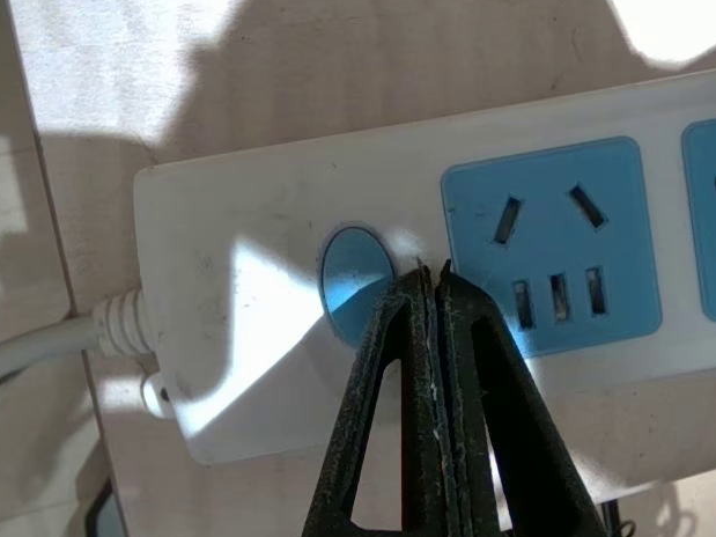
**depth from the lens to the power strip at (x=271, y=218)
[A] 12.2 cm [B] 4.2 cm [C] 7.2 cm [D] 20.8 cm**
A

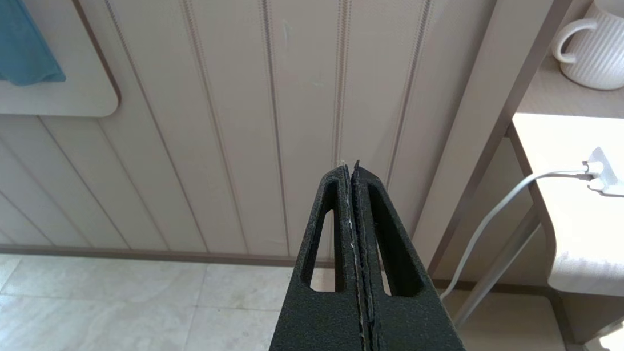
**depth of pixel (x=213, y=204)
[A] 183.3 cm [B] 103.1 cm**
B

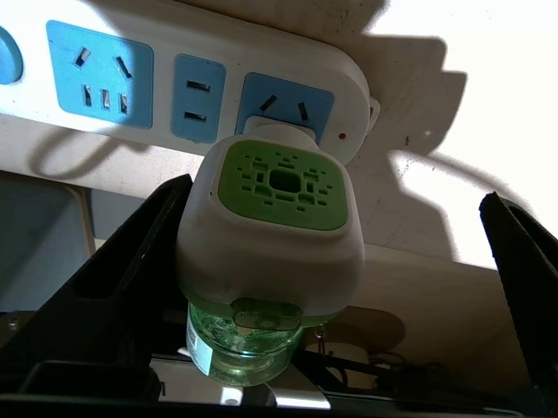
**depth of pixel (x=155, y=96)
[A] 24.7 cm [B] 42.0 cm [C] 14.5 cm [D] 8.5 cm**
C

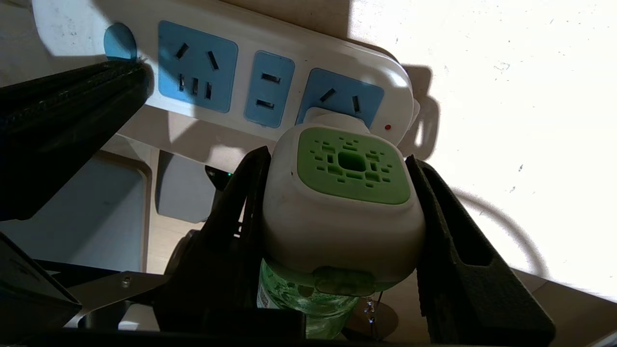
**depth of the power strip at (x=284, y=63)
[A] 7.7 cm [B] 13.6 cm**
B

